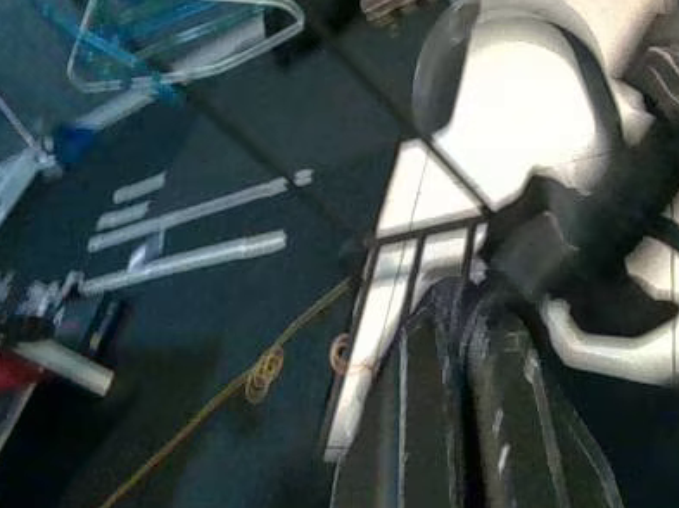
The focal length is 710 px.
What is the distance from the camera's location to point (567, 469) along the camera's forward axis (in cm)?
7.3

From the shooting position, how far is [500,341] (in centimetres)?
9.1

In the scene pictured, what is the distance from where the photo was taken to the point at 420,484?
0.074 m

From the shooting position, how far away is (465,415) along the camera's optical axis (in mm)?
85

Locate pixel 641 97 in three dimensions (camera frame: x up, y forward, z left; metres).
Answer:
(0.049, 0.212, -0.096)

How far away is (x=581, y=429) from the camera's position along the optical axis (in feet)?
0.256

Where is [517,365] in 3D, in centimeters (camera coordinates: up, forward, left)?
(-1.3, 8.6, -2.2)

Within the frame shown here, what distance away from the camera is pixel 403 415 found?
0.081m

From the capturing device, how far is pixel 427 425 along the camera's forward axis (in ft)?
0.261

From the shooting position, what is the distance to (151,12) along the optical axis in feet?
2.653

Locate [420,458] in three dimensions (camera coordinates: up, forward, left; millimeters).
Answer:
(-22, 76, -9)

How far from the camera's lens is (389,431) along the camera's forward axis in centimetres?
8.0
